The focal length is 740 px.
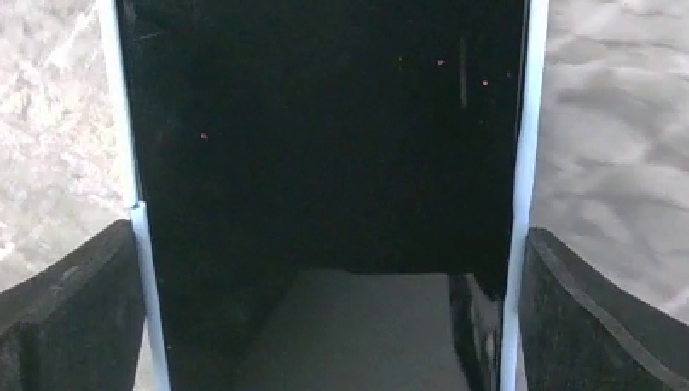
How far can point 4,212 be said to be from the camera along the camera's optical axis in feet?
0.643

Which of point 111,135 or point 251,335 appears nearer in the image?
point 251,335

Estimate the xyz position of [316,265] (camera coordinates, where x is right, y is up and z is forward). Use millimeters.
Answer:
(-5, -13, 142)

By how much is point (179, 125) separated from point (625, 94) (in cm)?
11.4

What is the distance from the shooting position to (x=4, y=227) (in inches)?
7.75

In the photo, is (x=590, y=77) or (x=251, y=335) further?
(x=590, y=77)

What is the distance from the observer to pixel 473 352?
14.9cm

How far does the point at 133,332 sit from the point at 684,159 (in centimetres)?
14.0

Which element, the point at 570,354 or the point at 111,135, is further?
the point at 111,135

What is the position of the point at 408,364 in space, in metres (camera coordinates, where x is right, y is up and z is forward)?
(0.013, -0.034, 0.151)

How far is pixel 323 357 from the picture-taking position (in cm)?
15.1

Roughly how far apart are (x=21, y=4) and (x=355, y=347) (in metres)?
0.118

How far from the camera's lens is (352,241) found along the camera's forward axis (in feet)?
0.457

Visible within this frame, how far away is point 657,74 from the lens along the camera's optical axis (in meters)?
0.182

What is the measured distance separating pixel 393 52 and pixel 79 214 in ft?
0.359

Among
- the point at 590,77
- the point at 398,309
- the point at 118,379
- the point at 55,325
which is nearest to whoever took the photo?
the point at 55,325

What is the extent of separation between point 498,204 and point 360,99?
32 mm

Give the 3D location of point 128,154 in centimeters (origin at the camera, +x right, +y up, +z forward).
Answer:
(-3.8, 0.7, 13.2)

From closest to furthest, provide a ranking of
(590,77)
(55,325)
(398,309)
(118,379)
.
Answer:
(55,325)
(118,379)
(398,309)
(590,77)

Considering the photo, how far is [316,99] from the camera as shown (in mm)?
128

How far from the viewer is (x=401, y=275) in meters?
0.142

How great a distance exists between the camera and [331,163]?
0.133 m

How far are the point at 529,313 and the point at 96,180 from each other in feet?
0.385
